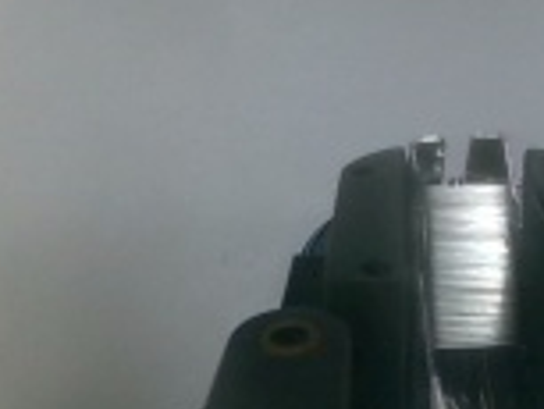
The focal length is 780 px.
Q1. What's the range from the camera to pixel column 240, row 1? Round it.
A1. ~19 cm

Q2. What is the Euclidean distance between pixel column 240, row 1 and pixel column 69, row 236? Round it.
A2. ~7 cm

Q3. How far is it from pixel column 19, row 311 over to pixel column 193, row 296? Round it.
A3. ~3 cm

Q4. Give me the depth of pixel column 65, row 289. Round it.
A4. ~16 cm

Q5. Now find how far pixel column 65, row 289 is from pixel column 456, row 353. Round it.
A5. ~9 cm

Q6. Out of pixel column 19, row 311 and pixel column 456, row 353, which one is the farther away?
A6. pixel column 19, row 311

